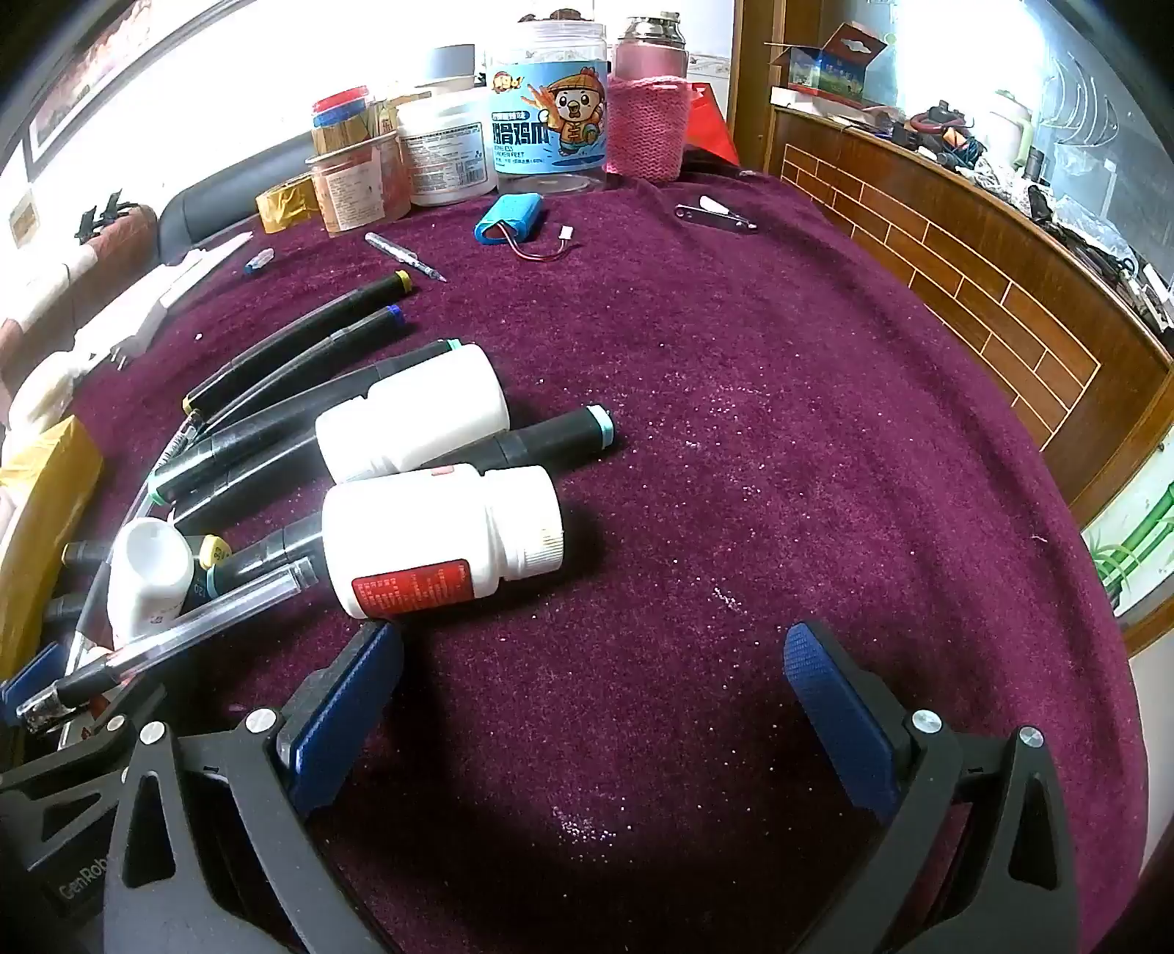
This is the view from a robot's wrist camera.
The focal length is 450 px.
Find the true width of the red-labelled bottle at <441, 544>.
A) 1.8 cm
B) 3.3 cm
B
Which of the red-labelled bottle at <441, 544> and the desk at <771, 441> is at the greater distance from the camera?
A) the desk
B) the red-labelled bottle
A
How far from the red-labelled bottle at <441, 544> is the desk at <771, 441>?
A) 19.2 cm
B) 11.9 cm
B
